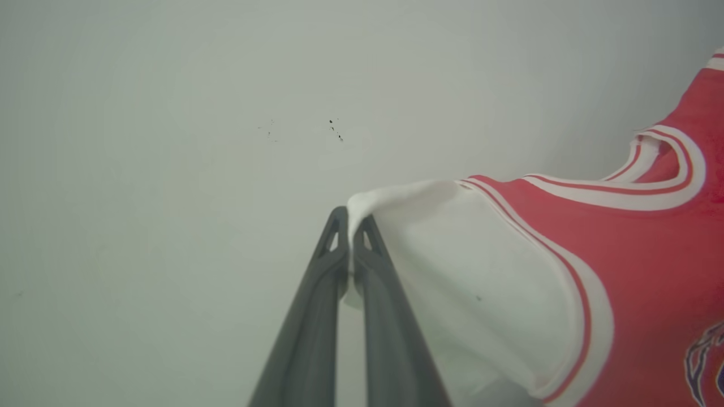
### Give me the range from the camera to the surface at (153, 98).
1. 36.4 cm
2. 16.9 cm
1

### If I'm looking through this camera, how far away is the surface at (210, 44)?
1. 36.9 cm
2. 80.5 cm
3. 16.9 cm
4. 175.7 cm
1

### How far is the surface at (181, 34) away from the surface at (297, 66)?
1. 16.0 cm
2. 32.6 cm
1

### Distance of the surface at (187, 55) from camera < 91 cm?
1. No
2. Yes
2

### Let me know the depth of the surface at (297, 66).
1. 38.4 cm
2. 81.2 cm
1

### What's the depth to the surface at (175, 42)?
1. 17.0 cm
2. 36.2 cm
2

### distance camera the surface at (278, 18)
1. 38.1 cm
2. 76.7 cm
1

